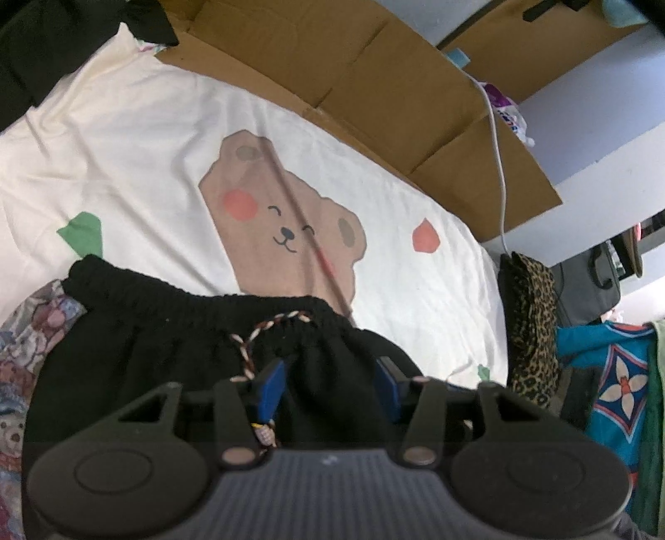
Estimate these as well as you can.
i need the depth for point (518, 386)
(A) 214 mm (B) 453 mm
(B) 453 mm
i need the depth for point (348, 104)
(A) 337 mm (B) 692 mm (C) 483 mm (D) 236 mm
(C) 483 mm
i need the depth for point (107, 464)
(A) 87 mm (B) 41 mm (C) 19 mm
(B) 41 mm
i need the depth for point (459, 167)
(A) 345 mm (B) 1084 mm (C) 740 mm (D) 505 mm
(D) 505 mm
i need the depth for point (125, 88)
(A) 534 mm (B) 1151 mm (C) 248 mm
(C) 248 mm
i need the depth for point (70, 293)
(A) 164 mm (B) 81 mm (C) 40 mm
(A) 164 mm
